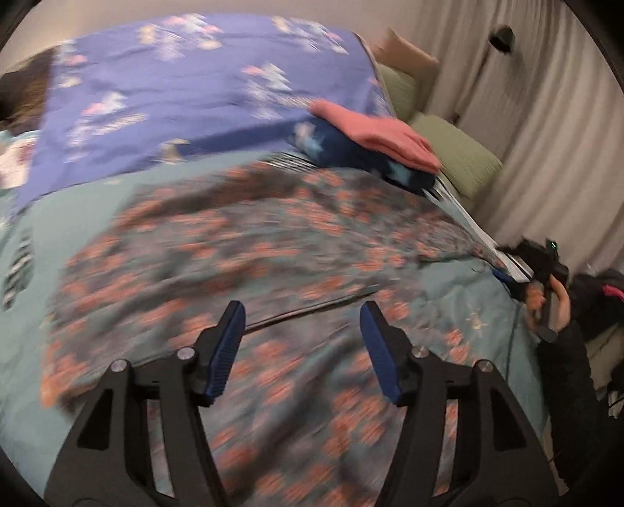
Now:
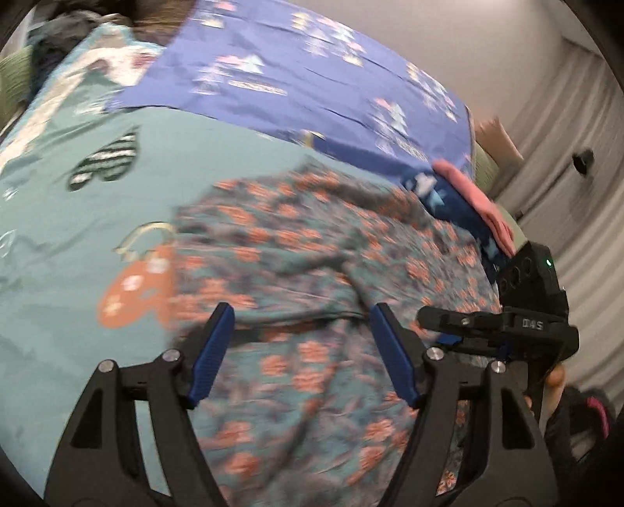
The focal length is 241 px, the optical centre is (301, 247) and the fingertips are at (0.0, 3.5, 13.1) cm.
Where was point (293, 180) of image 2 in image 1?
[115, 227]
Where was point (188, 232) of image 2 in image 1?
[55, 320]
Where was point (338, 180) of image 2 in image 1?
[162, 198]
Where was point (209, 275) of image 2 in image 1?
[60, 355]
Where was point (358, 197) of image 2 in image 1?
[188, 204]
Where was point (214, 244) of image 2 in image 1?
[64, 325]
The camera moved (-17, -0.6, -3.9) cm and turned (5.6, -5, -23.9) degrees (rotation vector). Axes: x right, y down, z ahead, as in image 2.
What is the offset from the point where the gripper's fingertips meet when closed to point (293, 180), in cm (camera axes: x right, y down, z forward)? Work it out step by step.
Match in image 1: (115, 227)
Lens distortion: too large to triangulate
Depth by eye: about 30.1 cm
Right of the camera = (x - centre x) * depth / focal length = (293 - 301) * 30.1 / 241 = -1.0 cm
Down from the camera = (y - centre y) * depth / focal length = (180 - 247) * 30.1 / 241 = -8.4 cm
Offset = (right, down, depth) - fingertips = (-1.0, -8.4, 30.1) - (0.0, 3.5, 13.1) = (-1.0, -11.9, 17.0) cm
Would the fingertips close on that exact spot? no
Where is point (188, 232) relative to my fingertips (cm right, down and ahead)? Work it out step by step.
Match in image 1: (55, 320)
Lens distortion: too large to triangulate
Depth by eye: about 21.5 cm
Right of the camera: about -11.0 cm
Down from the camera: about -1.4 cm
Offset = (right, down, depth) - fingertips = (-11.0, -1.4, 21.5) - (0.0, 3.5, 13.1) = (-11.0, -4.9, 8.4) cm
Would the fingertips close on that exact spot? no
